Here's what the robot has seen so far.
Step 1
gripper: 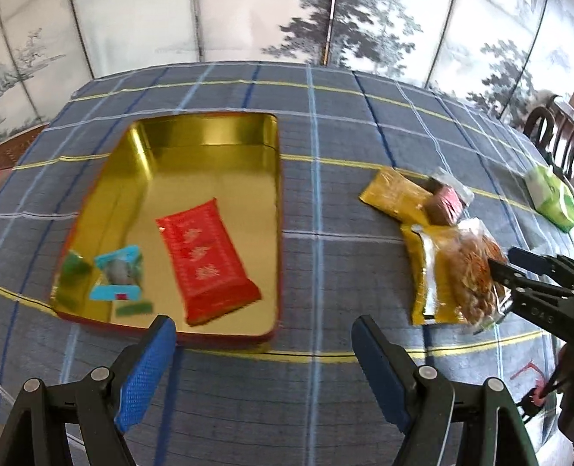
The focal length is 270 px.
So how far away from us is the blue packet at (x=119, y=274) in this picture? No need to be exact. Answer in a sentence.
In camera coordinates, the blue packet at (x=119, y=274) has a depth of 18 centimeters.
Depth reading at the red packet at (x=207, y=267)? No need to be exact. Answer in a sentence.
In this image, the depth of the red packet at (x=207, y=267) is roughly 20 centimeters.
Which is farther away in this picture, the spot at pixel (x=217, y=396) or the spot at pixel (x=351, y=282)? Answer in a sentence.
Comparing the spot at pixel (x=351, y=282) and the spot at pixel (x=217, y=396), the more distant object is the spot at pixel (x=351, y=282).
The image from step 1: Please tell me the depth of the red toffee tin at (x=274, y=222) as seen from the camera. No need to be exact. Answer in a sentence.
The scene depth at the red toffee tin at (x=274, y=222) is 25 centimeters.
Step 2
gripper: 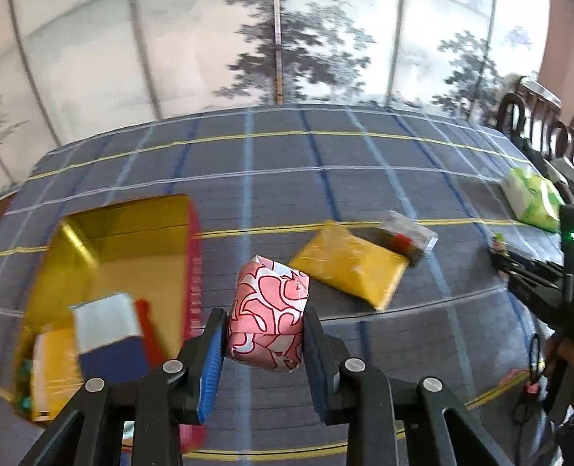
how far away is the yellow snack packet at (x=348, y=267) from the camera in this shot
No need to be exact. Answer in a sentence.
The image puts the yellow snack packet at (x=348, y=267) at a depth of 23 centimeters.
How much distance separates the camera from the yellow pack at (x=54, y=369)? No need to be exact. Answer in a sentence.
In this image, the depth of the yellow pack at (x=54, y=369) is roughly 13 centimeters.
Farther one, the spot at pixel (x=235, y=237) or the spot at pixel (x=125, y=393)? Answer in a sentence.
Of the spot at pixel (x=235, y=237) and the spot at pixel (x=125, y=393), the more distant from the viewpoint is the spot at pixel (x=235, y=237).
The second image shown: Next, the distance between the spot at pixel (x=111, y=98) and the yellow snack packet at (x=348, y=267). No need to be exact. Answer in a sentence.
The segment joining the spot at pixel (x=111, y=98) and the yellow snack packet at (x=348, y=267) has a length of 107 centimeters.
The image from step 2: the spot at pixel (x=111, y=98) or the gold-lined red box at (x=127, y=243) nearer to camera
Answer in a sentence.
Weighing the spot at pixel (x=111, y=98) against the gold-lined red box at (x=127, y=243) for camera distance, the nearer is the gold-lined red box at (x=127, y=243).
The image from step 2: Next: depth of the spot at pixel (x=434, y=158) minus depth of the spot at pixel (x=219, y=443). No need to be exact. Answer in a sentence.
The additional distance from the camera to the spot at pixel (x=434, y=158), beyond the spot at pixel (x=219, y=443), is 26 centimeters.
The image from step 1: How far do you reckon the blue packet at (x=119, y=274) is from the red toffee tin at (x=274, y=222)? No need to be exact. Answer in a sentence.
Between the blue packet at (x=119, y=274) and the red toffee tin at (x=274, y=222), the distance is 14 centimeters.
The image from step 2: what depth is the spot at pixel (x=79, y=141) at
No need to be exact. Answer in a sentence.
The z-distance from the camera to the spot at pixel (x=79, y=141) is 47 centimeters.
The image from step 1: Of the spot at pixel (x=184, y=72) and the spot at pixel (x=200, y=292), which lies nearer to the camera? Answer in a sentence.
Comparing the spot at pixel (x=184, y=72) with the spot at pixel (x=200, y=292), the nearer to the camera is the spot at pixel (x=200, y=292).
